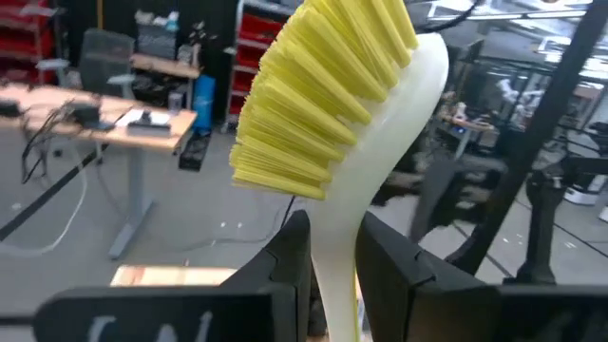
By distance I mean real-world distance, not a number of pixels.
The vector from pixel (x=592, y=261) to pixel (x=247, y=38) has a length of 495 cm.
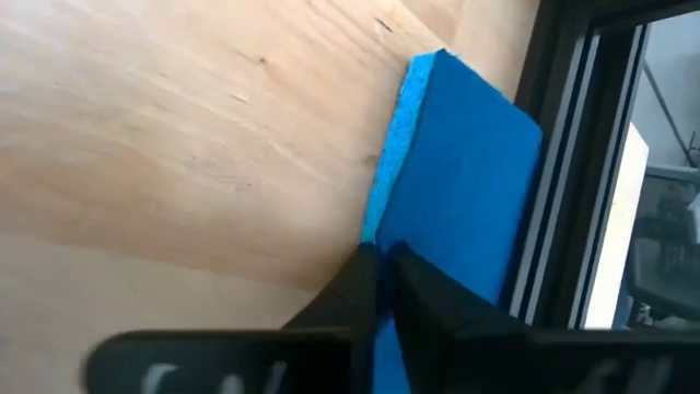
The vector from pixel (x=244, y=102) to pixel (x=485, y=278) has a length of 10 cm.
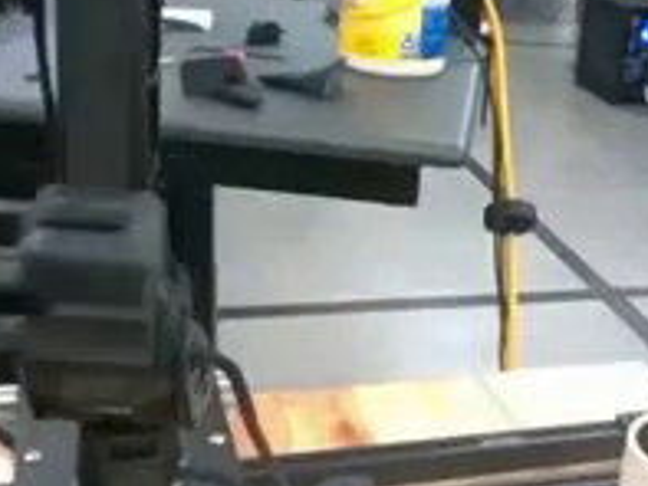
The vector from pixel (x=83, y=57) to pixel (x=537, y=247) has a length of 312 cm.
